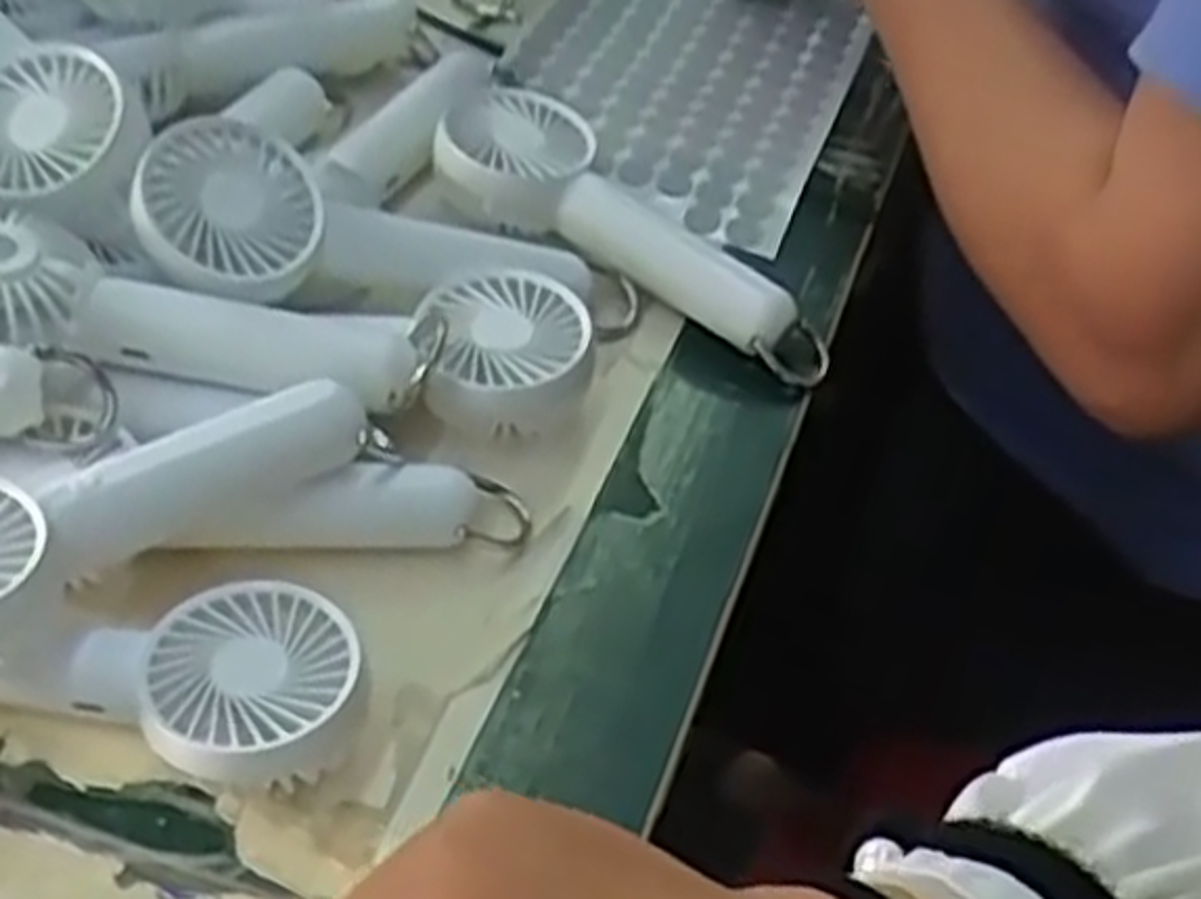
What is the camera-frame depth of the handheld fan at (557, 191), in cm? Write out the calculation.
Opposite edges: (434, 136), (825, 345)
Physical span across the view: about 15.7 cm
Apparent span = sqrt((825 - 434)^2 + (345 - 136)^2) = 443 px
Focal length: about 1440 px
Depth = focal length * physical span / apparent span = 1440 * 15.7 / 443 = 51.0 cm
